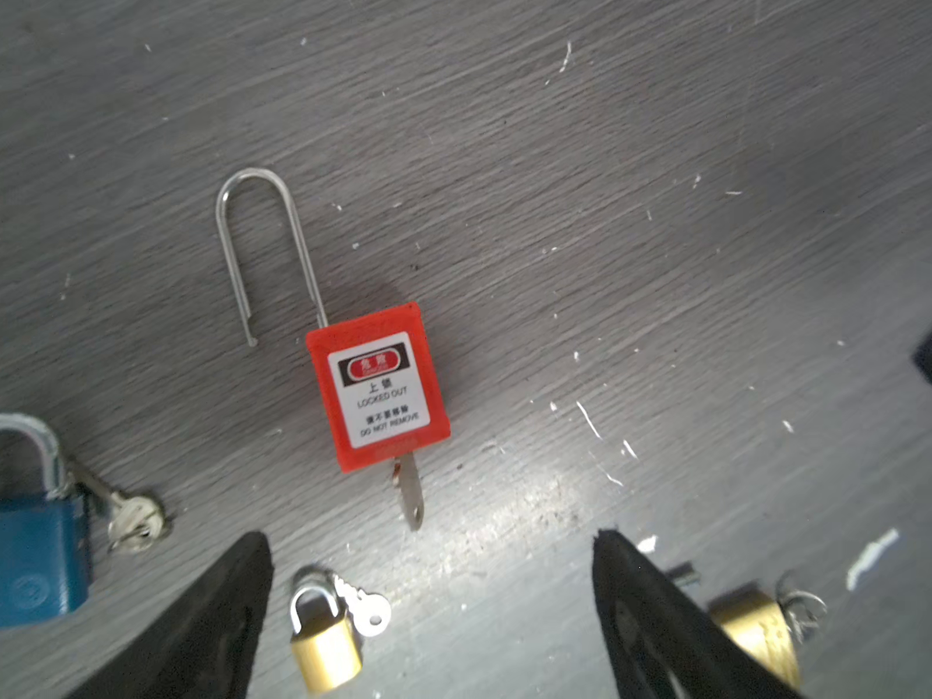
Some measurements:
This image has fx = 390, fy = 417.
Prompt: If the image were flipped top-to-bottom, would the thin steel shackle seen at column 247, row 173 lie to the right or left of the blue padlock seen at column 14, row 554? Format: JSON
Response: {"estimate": "right"}

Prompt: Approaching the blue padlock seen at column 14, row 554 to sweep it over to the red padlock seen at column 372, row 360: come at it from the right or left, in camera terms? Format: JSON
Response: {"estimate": "left"}

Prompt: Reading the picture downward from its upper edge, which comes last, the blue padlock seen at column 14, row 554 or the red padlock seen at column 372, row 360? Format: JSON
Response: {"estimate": "the blue padlock"}

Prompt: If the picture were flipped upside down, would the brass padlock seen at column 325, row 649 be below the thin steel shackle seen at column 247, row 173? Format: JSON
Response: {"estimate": "no"}

